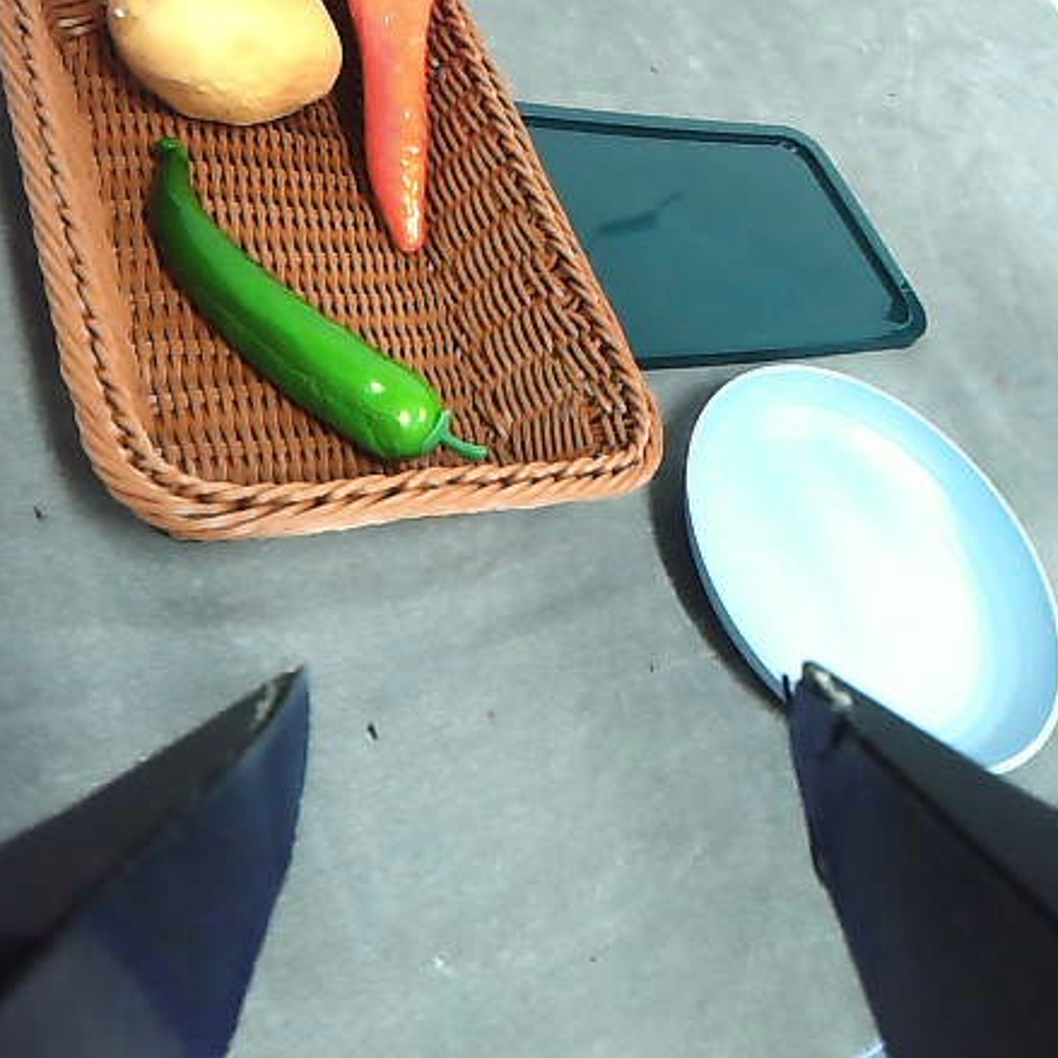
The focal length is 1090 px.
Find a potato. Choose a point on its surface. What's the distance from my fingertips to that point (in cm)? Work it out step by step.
Where the fingertips would meet: pixel (552, 701), depth ≈ 13.3 cm
Potato: pixel (225, 27), depth ≈ 39.9 cm
Ahead = object depth − fingertip depth = 39.9 − 13.3 = 26.6 cm
Right of the fingertips ≈ -11.9 cm
Down from the fingertips ≈ -19.1 cm
Distance = √(ahead² + right² + down²) = √(26.6² + (-11.9)² + (-19.1)²) = 34.8 cm
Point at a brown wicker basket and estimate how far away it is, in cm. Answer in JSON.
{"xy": [56, 312], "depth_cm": 30.6}
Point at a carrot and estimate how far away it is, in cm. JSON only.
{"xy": [396, 59], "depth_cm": 44.4}
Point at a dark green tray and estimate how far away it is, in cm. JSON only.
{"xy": [716, 239], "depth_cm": 57.1}
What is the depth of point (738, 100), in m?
0.664
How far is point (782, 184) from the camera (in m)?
0.629
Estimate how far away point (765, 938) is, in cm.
36.9
